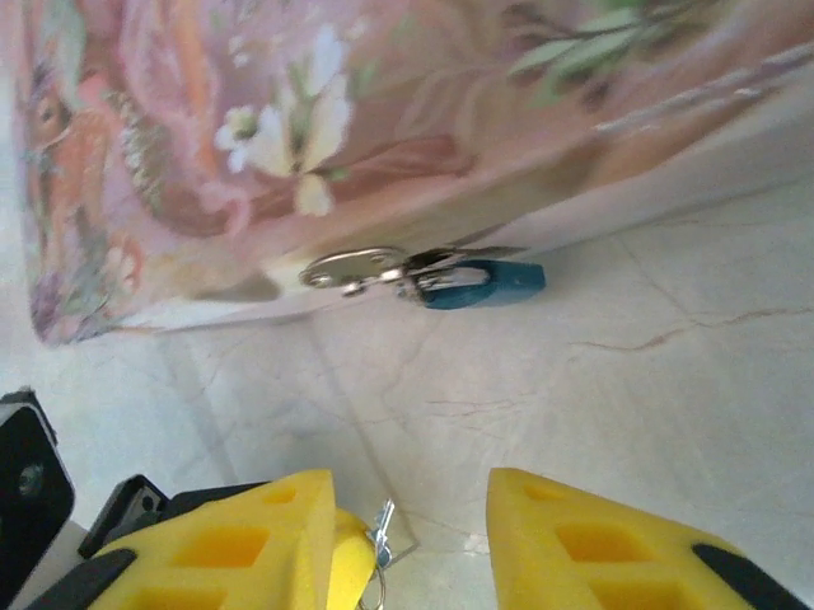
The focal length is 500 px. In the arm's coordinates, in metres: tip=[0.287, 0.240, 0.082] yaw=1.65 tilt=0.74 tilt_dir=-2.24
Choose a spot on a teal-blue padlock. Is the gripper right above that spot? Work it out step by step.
Teal-blue padlock: at (513, 282)
Spot straight below the gripper: (538, 423)
Gap right in the picture ~ 0.004 m
Gap up in the picture ~ 0.041 m
Picture right, in the arm's axes = (cos(yaw), sin(yaw)) = (cos(1.65), sin(1.65)) = (-0.079, 0.997)
Picture up, in the arm's axes = (-sin(yaw), cos(yaw)) = (-0.997, -0.079)
Move = gap right * picture right + gap up * picture up = 0.004 * (-0.079, 0.997) + 0.041 * (-0.997, -0.079) = (-0.041, 0.001) m
Target = tip + move = (0.287, 0.240) + (-0.041, 0.001) = (0.246, 0.241) m
Length of the move = sqrt((-0.041)**2 + 0.001**2) = 0.041 m
Lined up (within 0.02 m)? 0.041 >= 0.02, so no
